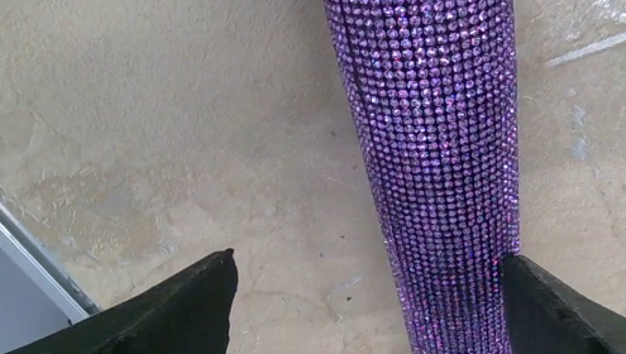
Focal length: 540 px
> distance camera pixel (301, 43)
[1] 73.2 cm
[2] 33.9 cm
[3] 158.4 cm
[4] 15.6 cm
[4]
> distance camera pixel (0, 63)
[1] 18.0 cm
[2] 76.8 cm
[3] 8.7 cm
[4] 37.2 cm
[1]
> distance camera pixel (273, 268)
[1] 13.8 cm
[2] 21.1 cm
[2]
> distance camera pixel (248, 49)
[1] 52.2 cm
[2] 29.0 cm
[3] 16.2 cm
[3]
